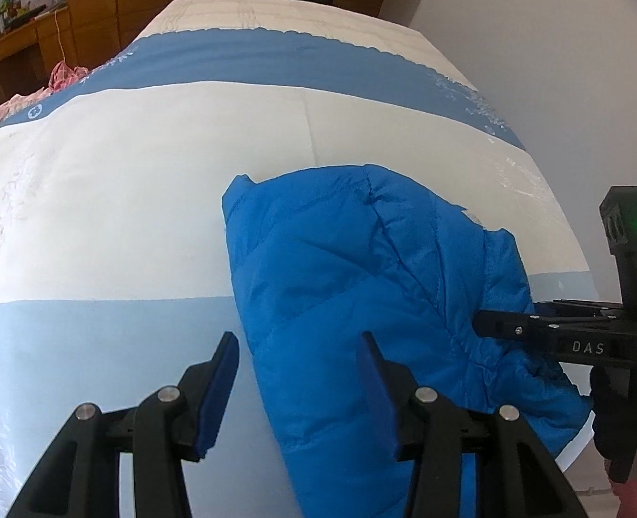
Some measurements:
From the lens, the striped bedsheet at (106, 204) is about 0.24 metres away.
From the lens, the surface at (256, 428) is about 0.19 metres away.
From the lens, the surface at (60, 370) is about 0.16 metres away.
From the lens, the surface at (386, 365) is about 0.09 metres away.
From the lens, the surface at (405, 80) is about 0.53 metres away.
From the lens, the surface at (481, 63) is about 0.76 metres away.
